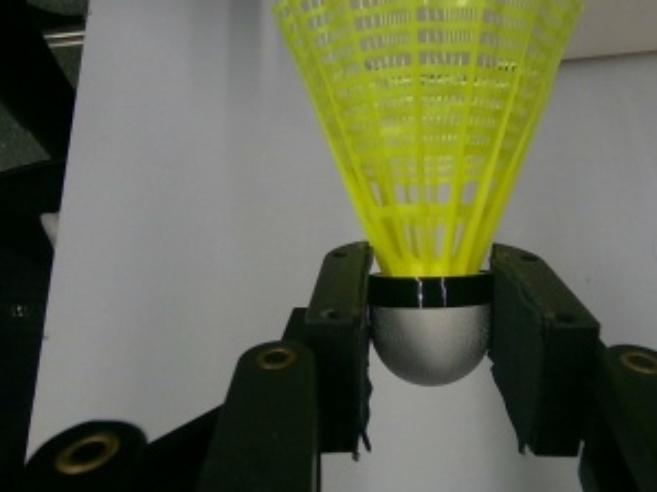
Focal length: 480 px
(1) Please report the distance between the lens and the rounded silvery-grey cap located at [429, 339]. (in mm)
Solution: Roughly 80mm
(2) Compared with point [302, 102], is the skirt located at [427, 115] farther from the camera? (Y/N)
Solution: N
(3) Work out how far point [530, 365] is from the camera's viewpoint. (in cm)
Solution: Roughly 7.0cm
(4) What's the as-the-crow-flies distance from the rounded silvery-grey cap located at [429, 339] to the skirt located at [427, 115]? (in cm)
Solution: Roughly 3.7cm
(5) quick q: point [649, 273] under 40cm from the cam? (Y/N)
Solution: Y
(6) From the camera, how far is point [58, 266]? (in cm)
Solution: Roughly 25.6cm
